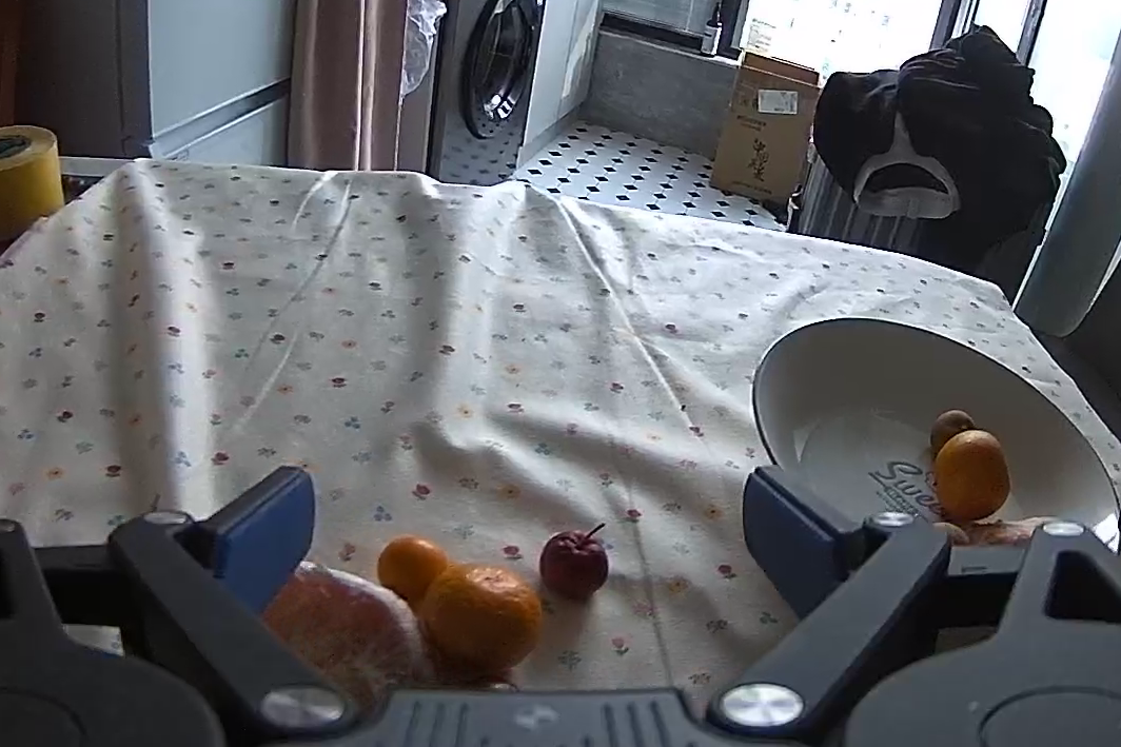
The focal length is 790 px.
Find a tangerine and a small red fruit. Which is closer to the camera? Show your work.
Tangerine: at (484, 616), depth ≈ 23.0 cm
Small red fruit: at (573, 561), depth ≈ 27.2 cm
Depths: 23.0 < 27.2
Closer: tangerine
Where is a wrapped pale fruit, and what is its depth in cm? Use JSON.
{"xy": [341, 627], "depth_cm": 23.1}
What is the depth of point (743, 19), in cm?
264.7
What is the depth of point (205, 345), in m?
0.363
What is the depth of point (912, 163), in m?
1.152
